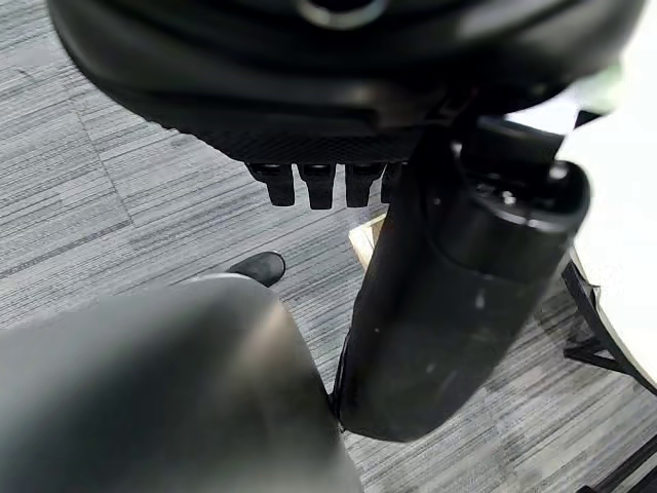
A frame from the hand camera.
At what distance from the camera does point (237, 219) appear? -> It's 60.4 centimeters away.
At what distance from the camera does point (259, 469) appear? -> It's 7.6 centimeters away.
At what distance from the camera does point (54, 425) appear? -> It's 7.1 centimeters away.
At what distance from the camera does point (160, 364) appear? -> It's 8.7 centimeters away.
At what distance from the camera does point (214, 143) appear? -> It's 7.2 centimeters away.
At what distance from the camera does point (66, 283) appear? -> It's 54.6 centimeters away.
